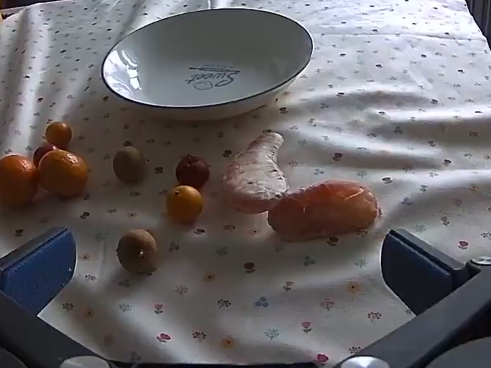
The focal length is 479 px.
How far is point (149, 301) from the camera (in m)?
0.281
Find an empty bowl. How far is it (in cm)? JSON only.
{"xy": [206, 63], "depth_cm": 51.5}
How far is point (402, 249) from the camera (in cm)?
11.7
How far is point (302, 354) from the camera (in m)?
0.240
